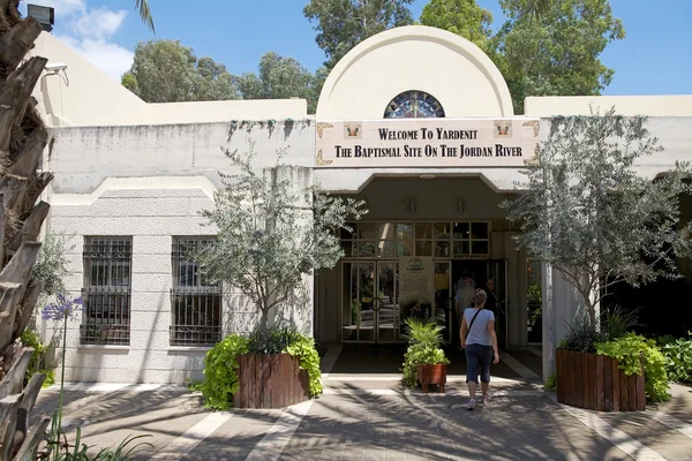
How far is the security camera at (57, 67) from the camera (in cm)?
1081.2
